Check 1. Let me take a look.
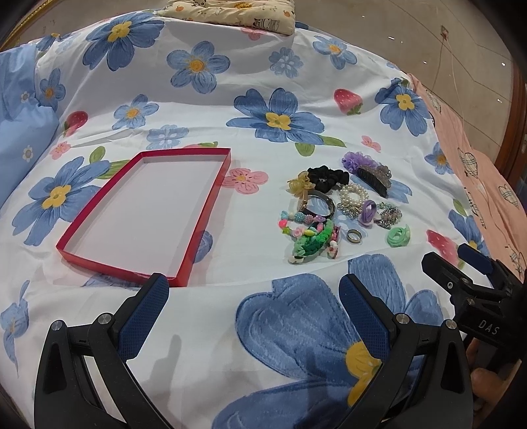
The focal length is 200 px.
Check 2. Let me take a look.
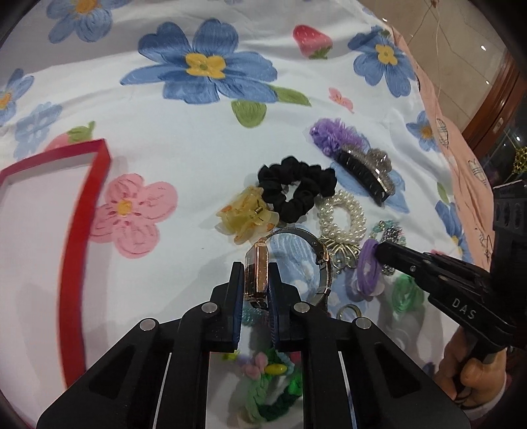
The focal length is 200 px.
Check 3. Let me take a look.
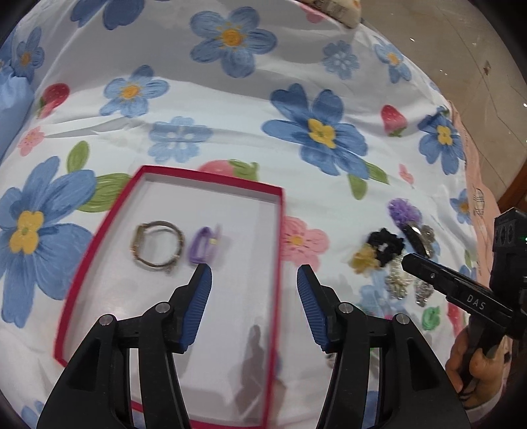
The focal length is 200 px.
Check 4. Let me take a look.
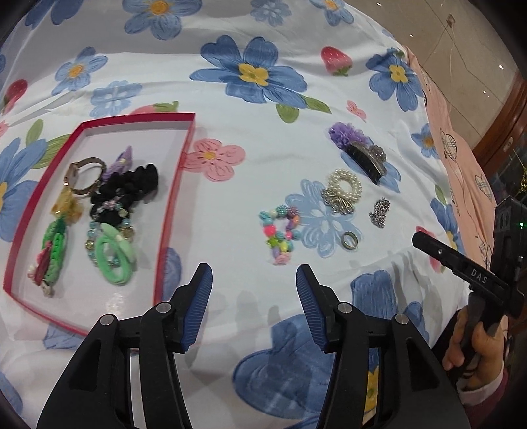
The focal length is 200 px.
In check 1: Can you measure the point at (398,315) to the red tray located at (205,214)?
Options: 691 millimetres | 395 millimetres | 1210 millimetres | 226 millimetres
226 millimetres

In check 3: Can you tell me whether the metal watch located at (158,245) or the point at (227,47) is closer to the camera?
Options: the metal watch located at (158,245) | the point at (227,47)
the metal watch located at (158,245)

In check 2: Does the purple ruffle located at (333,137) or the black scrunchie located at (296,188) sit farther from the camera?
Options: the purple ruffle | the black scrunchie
the purple ruffle

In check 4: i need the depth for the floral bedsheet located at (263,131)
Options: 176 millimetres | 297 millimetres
297 millimetres

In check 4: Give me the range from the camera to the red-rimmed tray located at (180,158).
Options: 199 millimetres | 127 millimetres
199 millimetres

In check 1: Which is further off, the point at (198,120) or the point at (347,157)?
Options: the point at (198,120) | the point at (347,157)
the point at (198,120)

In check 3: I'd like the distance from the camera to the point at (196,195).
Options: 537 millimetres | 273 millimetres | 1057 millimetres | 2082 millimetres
273 millimetres

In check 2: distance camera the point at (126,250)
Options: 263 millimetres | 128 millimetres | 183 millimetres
128 millimetres

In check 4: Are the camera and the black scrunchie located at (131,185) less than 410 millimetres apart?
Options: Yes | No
Yes

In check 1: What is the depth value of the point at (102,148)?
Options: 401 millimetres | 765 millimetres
401 millimetres

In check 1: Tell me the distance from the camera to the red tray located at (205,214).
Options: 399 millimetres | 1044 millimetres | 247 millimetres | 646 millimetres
247 millimetres

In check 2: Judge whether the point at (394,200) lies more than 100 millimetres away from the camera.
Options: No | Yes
Yes

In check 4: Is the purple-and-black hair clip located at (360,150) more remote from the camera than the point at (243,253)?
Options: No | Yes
Yes

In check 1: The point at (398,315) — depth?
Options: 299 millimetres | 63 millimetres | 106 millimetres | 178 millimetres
63 millimetres

